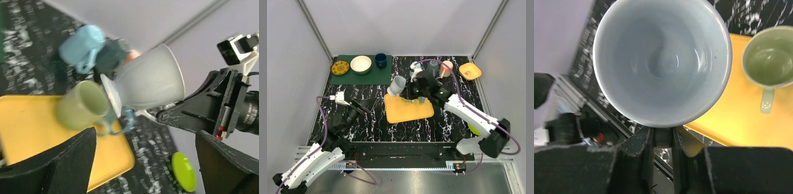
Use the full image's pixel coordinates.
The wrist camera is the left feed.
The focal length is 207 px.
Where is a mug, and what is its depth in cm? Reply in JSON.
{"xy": [152, 81], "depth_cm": 25.6}
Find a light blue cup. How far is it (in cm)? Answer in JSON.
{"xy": [83, 46], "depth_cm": 53.8}
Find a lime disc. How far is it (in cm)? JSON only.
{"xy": [183, 172], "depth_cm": 78.6}
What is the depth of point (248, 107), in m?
0.29
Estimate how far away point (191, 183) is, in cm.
78.3
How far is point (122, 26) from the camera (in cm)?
84.8
